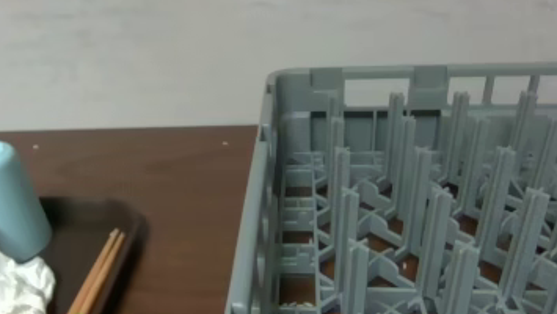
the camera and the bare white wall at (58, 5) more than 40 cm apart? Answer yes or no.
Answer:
yes
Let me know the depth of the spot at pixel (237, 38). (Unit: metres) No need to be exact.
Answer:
0.58 m.
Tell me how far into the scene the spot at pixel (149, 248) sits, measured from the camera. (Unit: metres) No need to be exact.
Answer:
Roughly 0.40 m from the viewpoint.
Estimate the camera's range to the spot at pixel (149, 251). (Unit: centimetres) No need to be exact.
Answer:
Around 40 cm.
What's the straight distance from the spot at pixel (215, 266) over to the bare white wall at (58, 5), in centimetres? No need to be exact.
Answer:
Roughly 37 cm.
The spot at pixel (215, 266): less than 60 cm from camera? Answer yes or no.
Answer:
yes
